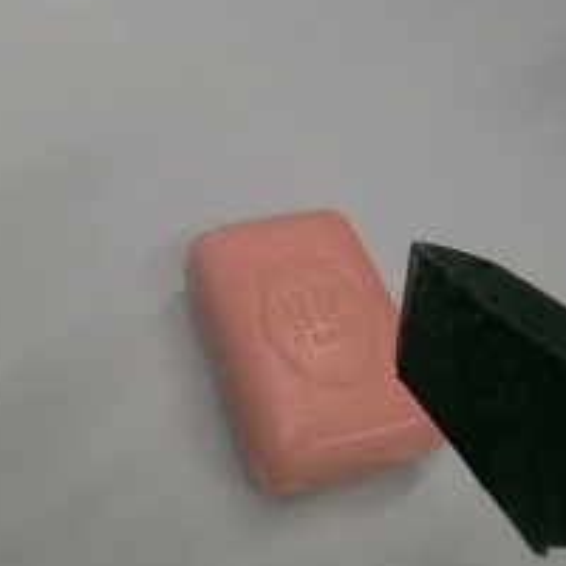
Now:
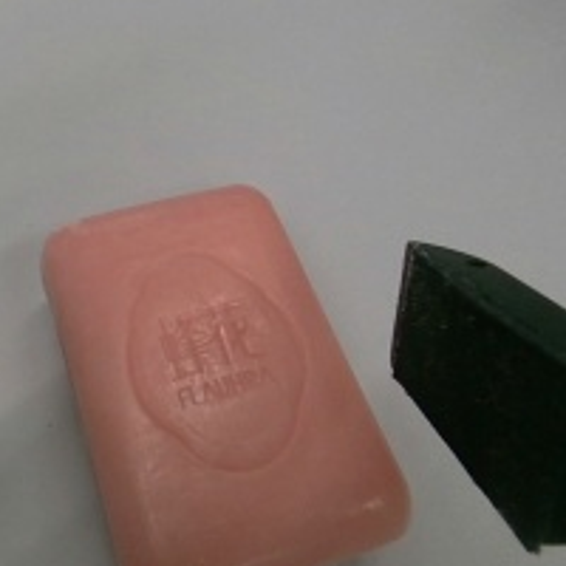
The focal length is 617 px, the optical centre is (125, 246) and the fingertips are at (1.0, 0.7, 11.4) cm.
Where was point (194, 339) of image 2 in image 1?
[303, 305]
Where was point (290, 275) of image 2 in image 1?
[365, 269]
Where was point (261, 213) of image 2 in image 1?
[344, 228]
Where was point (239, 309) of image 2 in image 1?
[332, 289]
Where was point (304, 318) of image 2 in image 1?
[376, 297]
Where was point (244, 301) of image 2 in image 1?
[335, 284]
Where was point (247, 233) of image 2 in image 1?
[335, 240]
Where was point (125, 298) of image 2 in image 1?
[255, 278]
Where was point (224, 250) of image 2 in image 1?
[321, 250]
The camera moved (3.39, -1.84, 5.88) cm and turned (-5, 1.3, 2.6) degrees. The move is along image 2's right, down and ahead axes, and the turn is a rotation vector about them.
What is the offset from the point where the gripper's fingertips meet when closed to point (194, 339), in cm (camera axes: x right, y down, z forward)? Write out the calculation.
In image 1: (303, 305)
Lens distortion: small
With the camera's turn undone = (303, 305) rotated by (5, -1.3, -2.6) degrees = (289, 243)
Disparity in y = 243 - 339 = -96 px
Pixels from centre = 243 - 246 = -3 px
Depth = (focal length × move down - pixels from centre × move ahead) / disparity = (617 × (-1.84) - (-3) × 5.88) / (-96) = (-1135.28 - (-17.64)) / (-96) = -1117.64 / (-96) = 11.6 cm
Right of the camera = (x - centre x) × depth / focal length = (194 - 125) × 11.6 / 617 = 1.3 cm
Down from the camera = (y - centre y) × depth / focal length = (339 - 246) × 11.6 / 617 = 1.7 cm
Offset = (right, down, depth) - fingertips = (1.3, 1.7, 11.6) - (1.0, 0.7, 11.4) = (0.3, 1.0, 0.2) cm
Between the fingers? maybe
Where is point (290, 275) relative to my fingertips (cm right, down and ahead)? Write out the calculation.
In image 1: (365, 269)
Lens distortion: small
With the camera's turn undone = (365, 269) rotated by (5, -1.3, -2.6) degrees = (349, 205)
Disparity in y = 205 - 275 = -70 px
Pixels from centre = 205 - 246 = -41 px
Depth = (focal length × move down - pixels from centre × move ahead) / disparity = (617 × (-1.84) - (-41) × 5.88) / (-70) = (-1135.28 - (-241.08)) / (-70) = -894.2 / (-70) = 12.8 cm
Right of the camera = (x - centre x) × depth / focal length = (290 - 125) × 12.8 / 617 = 3.4 cm
Down from the camera = (y - centre y) × depth / focal length = (275 - 246) × 12.8 / 617 = 0.6 cm
Offset = (right, down, depth) - fingertips = (3.4, 0.6, 12.8) - (1.0, 0.7, 11.4) = (2.4, -0.1, 1.4) cm
Between the fingers? maybe
